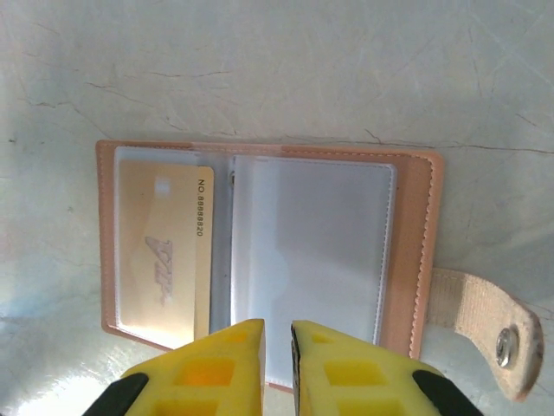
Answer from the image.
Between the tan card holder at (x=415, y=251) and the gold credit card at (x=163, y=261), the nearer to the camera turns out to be the tan card holder.
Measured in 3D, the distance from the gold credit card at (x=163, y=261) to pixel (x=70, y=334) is 9.9 cm.
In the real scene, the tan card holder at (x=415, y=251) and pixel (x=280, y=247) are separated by 5.3 cm, point to point.
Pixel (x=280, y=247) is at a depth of 14.4 cm.
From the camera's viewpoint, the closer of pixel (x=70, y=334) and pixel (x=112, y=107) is pixel (x=112, y=107).
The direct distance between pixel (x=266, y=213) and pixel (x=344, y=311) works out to 5.1 cm.
